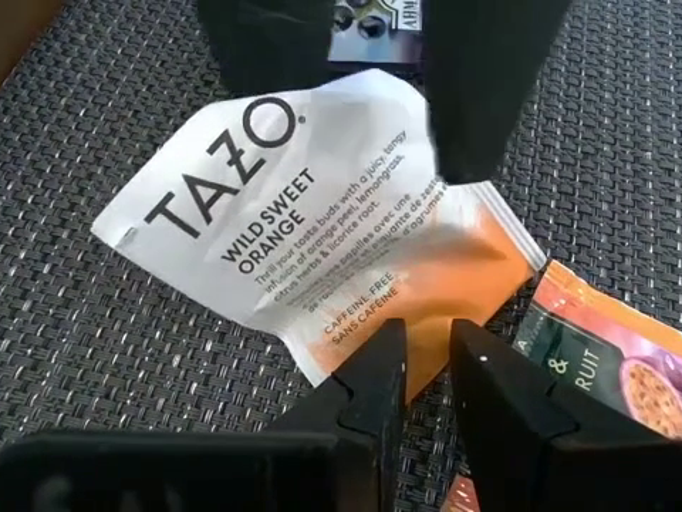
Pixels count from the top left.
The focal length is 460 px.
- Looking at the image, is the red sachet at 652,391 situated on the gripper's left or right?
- right
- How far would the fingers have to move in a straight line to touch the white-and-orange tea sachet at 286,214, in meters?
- 0.042 m
